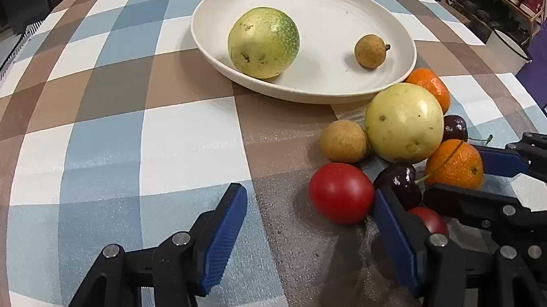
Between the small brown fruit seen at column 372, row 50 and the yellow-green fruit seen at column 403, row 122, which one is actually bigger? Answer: The yellow-green fruit
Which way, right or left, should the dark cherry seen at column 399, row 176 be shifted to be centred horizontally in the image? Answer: Left
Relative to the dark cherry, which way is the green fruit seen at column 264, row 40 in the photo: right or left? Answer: Left
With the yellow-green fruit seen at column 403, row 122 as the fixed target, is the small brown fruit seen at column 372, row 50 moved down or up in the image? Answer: Down
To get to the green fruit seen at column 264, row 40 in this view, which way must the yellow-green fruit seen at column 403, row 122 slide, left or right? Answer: Left
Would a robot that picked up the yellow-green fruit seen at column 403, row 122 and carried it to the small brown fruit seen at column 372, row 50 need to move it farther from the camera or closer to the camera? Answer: Farther
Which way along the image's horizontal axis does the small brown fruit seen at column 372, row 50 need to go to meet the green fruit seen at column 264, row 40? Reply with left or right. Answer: Left
